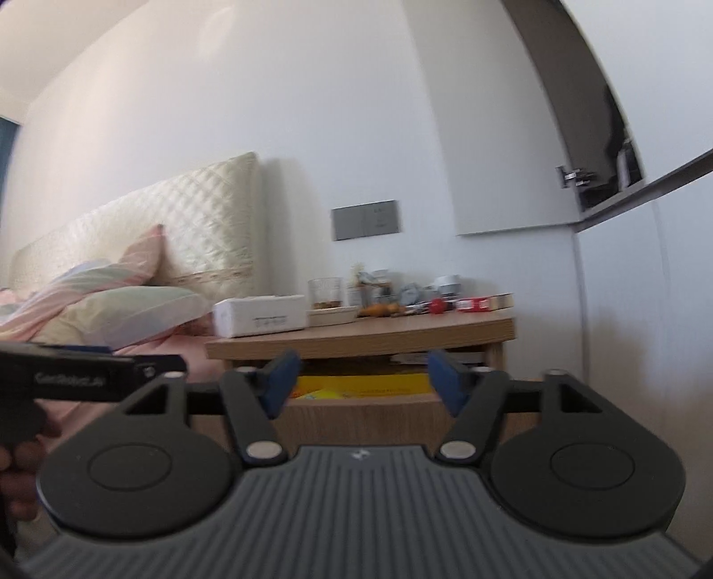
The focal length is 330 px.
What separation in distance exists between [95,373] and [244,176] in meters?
0.805

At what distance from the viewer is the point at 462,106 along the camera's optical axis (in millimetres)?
803

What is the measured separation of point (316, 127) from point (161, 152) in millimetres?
624

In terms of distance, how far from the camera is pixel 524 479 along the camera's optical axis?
4.6 cm

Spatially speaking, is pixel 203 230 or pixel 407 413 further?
pixel 203 230

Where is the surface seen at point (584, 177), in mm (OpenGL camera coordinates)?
(594, 267, -717)

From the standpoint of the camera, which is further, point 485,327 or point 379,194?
point 379,194

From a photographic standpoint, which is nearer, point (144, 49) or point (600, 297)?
point (600, 297)

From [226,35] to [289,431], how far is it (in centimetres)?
143.5

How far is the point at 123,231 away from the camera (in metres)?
0.879

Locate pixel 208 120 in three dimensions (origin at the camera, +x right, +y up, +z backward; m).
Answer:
(-0.543, 0.552, -0.979)

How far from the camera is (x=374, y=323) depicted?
1.781ft

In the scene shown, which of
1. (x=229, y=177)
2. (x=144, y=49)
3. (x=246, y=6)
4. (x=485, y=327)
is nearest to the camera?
(x=485, y=327)

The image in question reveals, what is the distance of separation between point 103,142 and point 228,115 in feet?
2.505

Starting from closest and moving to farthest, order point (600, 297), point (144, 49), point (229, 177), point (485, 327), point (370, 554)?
point (370, 554)
point (485, 327)
point (600, 297)
point (229, 177)
point (144, 49)

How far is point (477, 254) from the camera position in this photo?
2.649ft

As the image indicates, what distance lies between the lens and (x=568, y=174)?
28.62 inches

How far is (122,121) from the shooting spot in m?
1.074

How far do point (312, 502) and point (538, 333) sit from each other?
0.862 m

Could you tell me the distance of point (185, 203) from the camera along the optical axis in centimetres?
82.8

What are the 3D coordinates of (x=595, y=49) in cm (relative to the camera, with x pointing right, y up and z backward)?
(45.3, 44.6, -40.8)

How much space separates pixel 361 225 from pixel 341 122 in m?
0.321

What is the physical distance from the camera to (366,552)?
35mm
